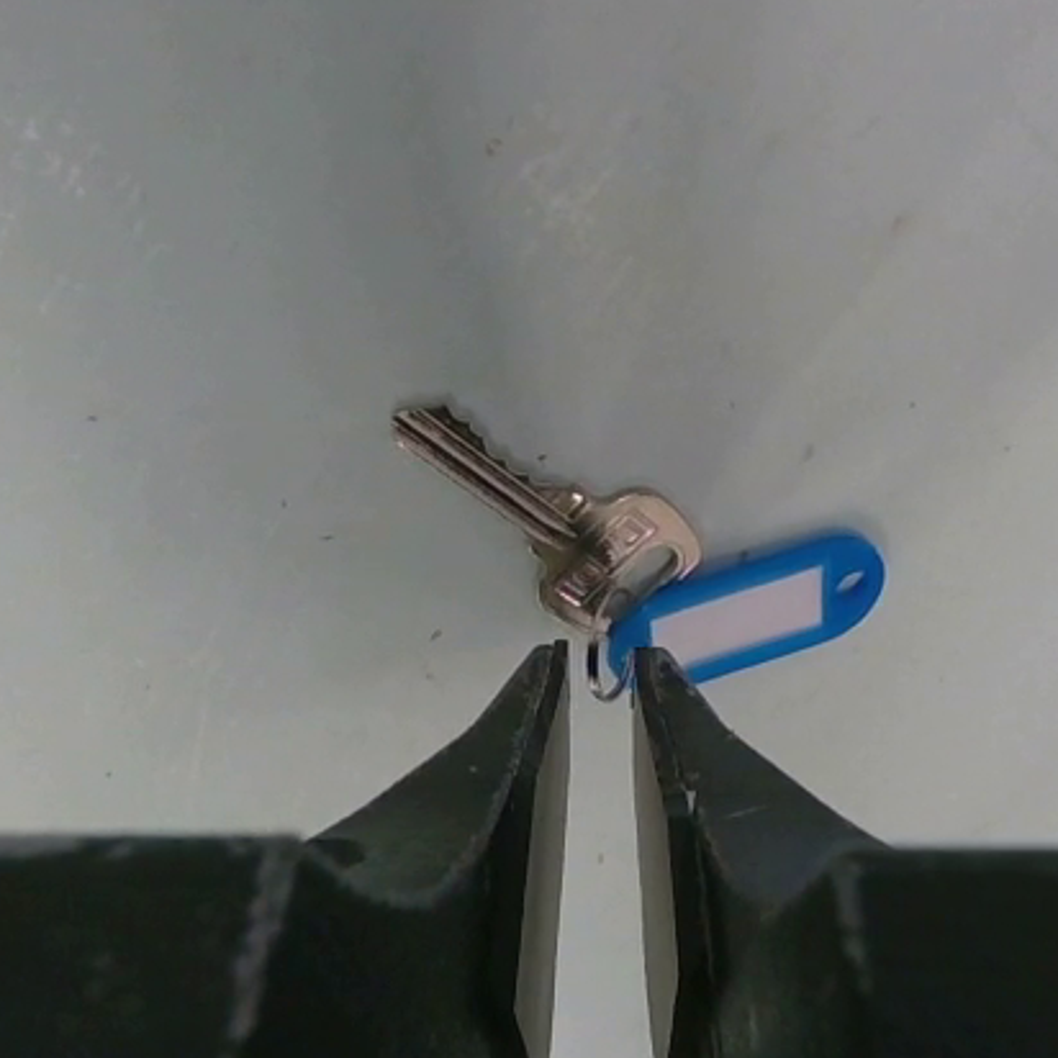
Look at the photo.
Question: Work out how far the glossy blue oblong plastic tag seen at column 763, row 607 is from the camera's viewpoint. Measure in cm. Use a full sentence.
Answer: The glossy blue oblong plastic tag seen at column 763, row 607 sits 16.9 centimeters from the camera.

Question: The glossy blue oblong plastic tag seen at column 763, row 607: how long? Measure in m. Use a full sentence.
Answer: At full length, the glossy blue oblong plastic tag seen at column 763, row 607 measures close to 0.049 meters.

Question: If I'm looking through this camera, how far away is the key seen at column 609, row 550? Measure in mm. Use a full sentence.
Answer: From the viewpoint of this photo, the key seen at column 609, row 550 is 154 millimeters away.

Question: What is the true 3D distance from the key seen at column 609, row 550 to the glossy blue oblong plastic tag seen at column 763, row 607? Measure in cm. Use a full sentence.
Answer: The direct distance between the key seen at column 609, row 550 and the glossy blue oblong plastic tag seen at column 763, row 607 works out to 3.2 centimeters.

